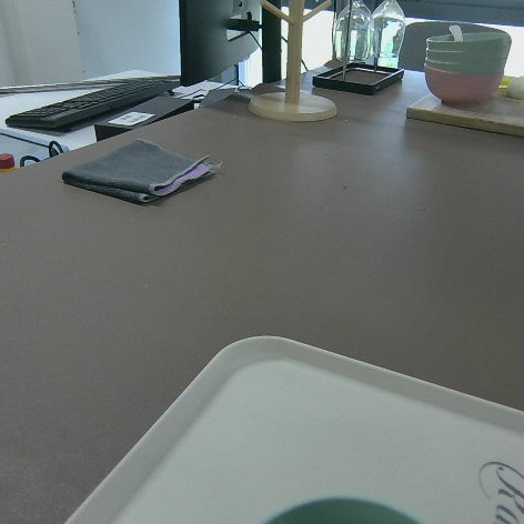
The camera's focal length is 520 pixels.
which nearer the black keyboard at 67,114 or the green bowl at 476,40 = green bowl
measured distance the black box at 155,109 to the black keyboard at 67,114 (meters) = 0.204
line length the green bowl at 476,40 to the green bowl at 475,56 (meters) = 0.023
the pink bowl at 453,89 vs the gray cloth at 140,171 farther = pink bowl
